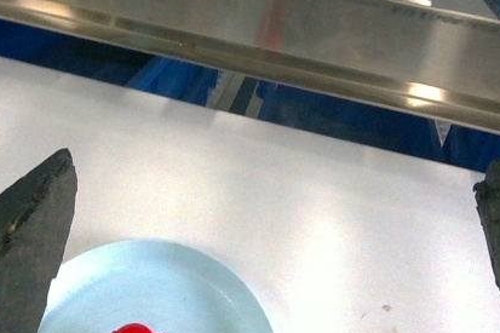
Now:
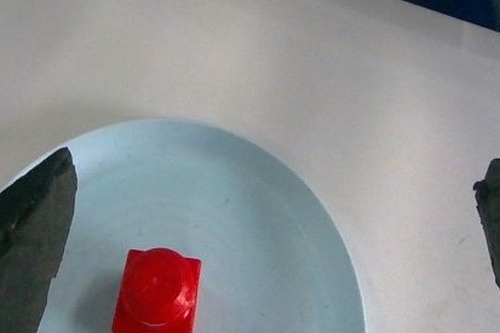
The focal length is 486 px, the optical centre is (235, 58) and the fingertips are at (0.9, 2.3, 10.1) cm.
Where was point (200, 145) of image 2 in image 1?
[162, 258]
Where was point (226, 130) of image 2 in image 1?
[181, 243]
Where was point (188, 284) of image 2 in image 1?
out of view
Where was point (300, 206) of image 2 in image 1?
[238, 296]
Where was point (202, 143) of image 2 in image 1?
[164, 256]
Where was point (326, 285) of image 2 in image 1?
out of view
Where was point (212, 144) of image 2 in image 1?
[171, 256]
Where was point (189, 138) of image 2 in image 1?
[154, 253]
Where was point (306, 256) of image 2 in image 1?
out of view
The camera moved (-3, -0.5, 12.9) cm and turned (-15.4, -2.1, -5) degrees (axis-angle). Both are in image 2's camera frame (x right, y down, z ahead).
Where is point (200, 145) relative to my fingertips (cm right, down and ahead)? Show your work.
In image 1: (162, 258)
Lens distortion: small
Corrected for the turn = (162, 258) rotated by (15.4, 2.1, 5) degrees = (174, 111)
Parallax in y = 111 − 145 = -34 px
Pixels from centre = 111 − 58 = 53 px
Depth = (focal length × move down − pixels from centre × move ahead) / parallax = (486 × (-0.5) − 53 × 12.9) / (-34) = (-243 − 683.7) / (-34) = -926.7 / (-34) = 27.3 cm
Right of the camera = (x − centre x) × depth / focal length = (200 − 235) × 27.3 / 486 = -2.0 cm
Down from the camera = (y − centre y) × depth / focal length = (145 − 58) × 27.3 / 486 = 4.9 cm
From the fingertips = (right, down, depth) − fingertips = (-2.0, 4.9, 27.3) − (0.9, 2.3, 10.1) = (-2.9, 2.6, 17.2) cm
Between the fingers? no
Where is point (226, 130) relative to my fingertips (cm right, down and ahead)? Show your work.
In image 1: (181, 243)
Lens distortion: small
Corrected for the turn = (181, 243) rotated by (15.4, 2.1, 5) degrees = (192, 100)
Parallax in x = 192 − 226 = -34 px
Pixels from centre = 192 − 235 = -43 px
Depth = (focal length × move right − pixels from centre × move ahead) / parallax = (486 × (-3) − (-43) × 12.9) / (-34) = (-1458 − (-554.7)) / (-34) = -903.3 / (-34) = 26.6 cm
Right of the camera = (x − centre x) × depth / focal length = (226 − 235) × 26.6 / 486 = -0.5 cm
Down from the camera = (y − centre y) × depth / focal length = (130 − 58) × 26.6 / 486 = 3.9 cm
From the fingertips = (right, down, depth) − fingertips = (-0.5, 3.9, 26.6) − (0.9, 2.3, 10.1) = (-1.4, 1.6, 16.5) cm
Between the fingers? no
